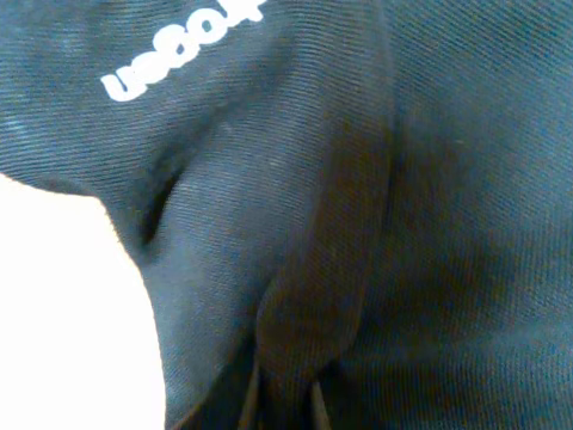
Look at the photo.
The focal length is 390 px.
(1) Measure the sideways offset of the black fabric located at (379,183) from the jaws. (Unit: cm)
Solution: 2 right
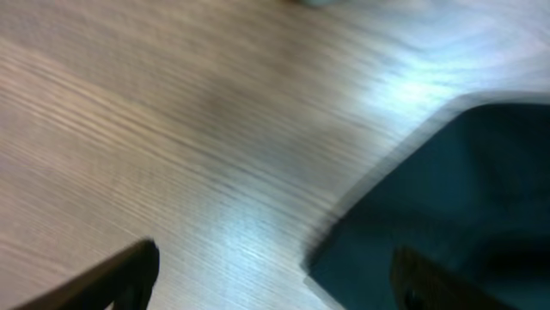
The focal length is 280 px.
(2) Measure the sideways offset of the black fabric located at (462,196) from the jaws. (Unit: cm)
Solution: 11 right
